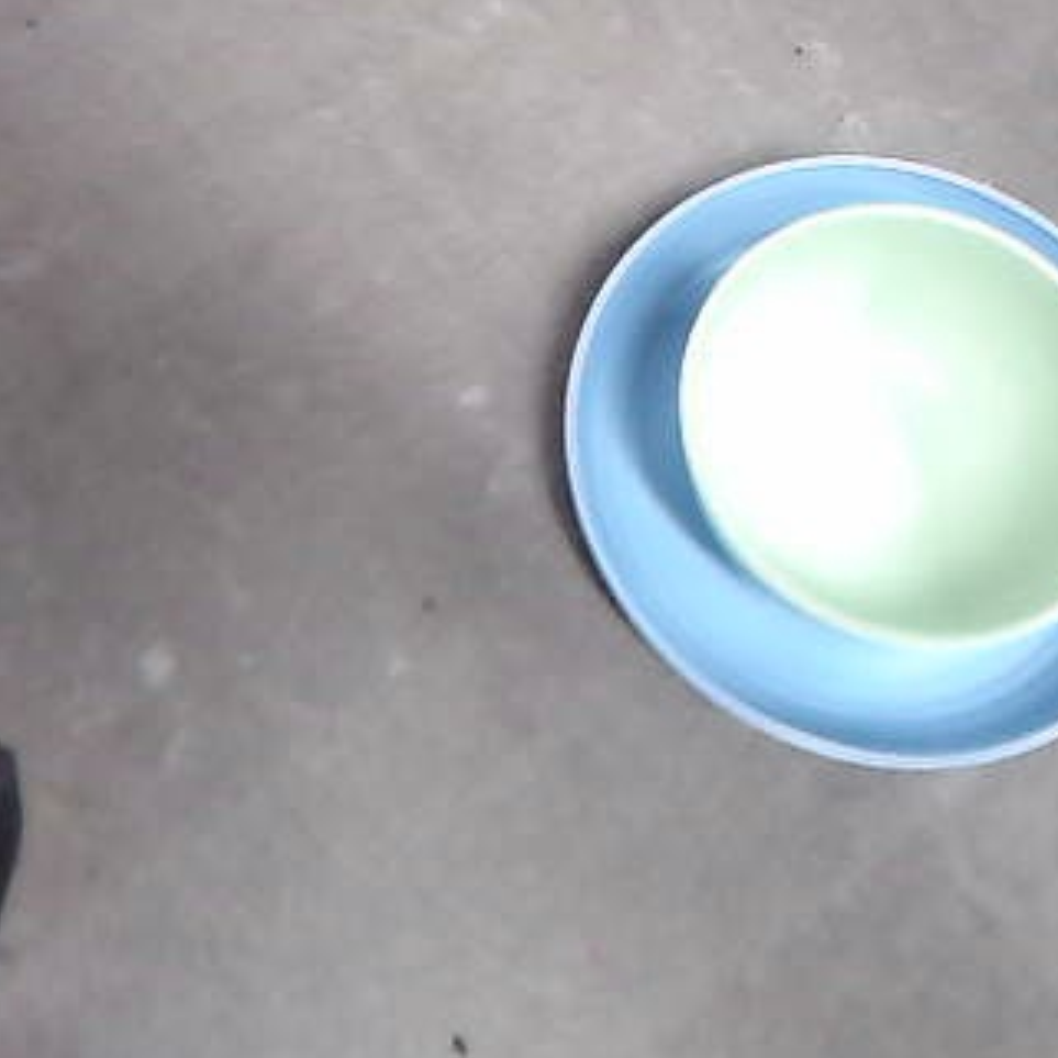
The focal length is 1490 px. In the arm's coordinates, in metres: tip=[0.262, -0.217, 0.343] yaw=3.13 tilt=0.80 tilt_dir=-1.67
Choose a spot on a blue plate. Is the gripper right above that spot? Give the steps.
Blue plate: at (894, 706)
Spot straight below the gripper: (488, 1021)
Offset right in the image ≈ 0.119 m
Offset up in the image ≈ 0.086 m
Image right, in the arm's axes = (cos(yaw), sin(yaw)) = (cos(3.13), sin(3.13)) = (-1.000, 0.012)
Image up, in the arm's axes = (-sin(yaw), cos(yaw)) = (-0.012, -1.000)
Move = offset right × image right + offset up × image up = 0.119 × (-1.000, 0.012) + 0.086 × (-0.012, -1.000) = (-0.120, -0.085) m
New position = tip + move = (0.262, -0.217) + (-0.120, -0.085) = (0.142, -0.302) m
Distance to move = √((-0.120)² + (-0.085)²) = 0.147 m
Lined up (within 0.02 m)? 0.147 ≥ 0.02, so no
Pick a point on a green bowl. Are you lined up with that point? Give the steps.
Green bowl: at (908, 403)
Spot straight below the gripper: (488, 1021)
Offset right in the image ≈ 0.135 m
Offset up in the image ≈ 0.188 m
Image right, in the arm's axes = (cos(yaw), sin(yaw)) = (cos(3.13), sin(3.13)) = (-1.000, 0.012)
Image up, in the arm's axes = (-sin(yaw), cos(yaw)) = (-0.012, -1.000)
Move = offset right × image right + offset up × image up = 0.135 × (-1.000, 0.012) + 0.188 × (-0.012, -1.000) = (-0.137, -0.186) m
New position = tip + move = (0.262, -0.217) + (-0.137, -0.186) = (0.125, -0.403) m
Distance to move = √((-0.137)² + (-0.186)²) = 0.231 m
Lined up (within 0.02 m)? 0.231 ≥ 0.02, so no
